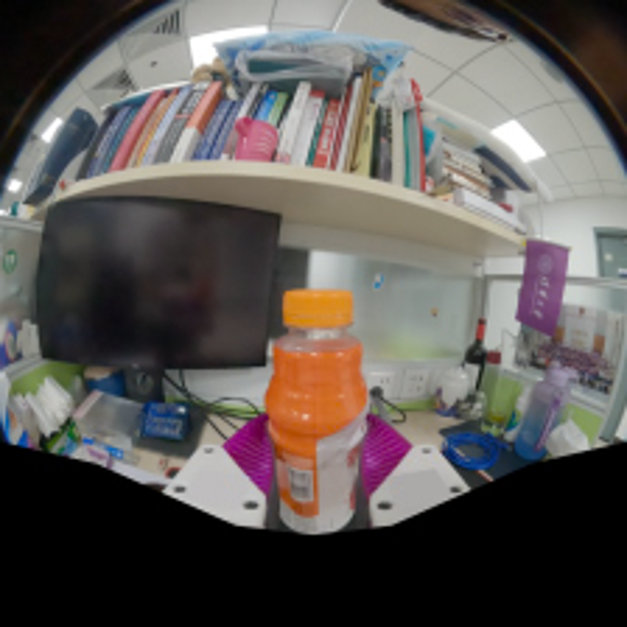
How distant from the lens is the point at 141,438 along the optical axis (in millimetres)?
336

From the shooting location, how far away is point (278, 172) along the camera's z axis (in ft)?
0.96

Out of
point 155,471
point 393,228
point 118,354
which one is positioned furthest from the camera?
point 393,228

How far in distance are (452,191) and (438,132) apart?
12.8 centimetres

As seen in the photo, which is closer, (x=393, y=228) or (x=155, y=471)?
(x=155, y=471)

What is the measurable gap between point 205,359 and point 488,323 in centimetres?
81.2

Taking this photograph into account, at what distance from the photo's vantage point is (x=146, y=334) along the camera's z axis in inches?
14.87

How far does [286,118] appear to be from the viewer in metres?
0.31

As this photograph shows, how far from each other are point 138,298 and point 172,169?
0.24 metres

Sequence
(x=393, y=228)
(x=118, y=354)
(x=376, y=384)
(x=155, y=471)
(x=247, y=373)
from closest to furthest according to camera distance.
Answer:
(x=155, y=471) → (x=118, y=354) → (x=393, y=228) → (x=247, y=373) → (x=376, y=384)

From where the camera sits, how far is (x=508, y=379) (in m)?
0.49

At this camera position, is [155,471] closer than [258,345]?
Yes

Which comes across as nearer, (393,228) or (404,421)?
(393,228)

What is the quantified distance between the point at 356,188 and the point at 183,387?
0.54m

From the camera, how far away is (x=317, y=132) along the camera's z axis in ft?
1.16

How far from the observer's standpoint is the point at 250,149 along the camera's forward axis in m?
0.28

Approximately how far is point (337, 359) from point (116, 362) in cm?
47.5

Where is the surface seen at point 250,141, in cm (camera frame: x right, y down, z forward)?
(-9.3, -24.6, 27.9)

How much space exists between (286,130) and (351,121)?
0.367ft

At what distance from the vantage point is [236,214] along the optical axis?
0.42 metres

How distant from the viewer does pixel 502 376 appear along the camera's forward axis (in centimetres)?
49.4

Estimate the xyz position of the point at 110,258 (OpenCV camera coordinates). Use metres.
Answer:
(-0.371, -0.097, 0.315)

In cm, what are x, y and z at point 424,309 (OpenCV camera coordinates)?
(30.6, -0.8, 64.0)
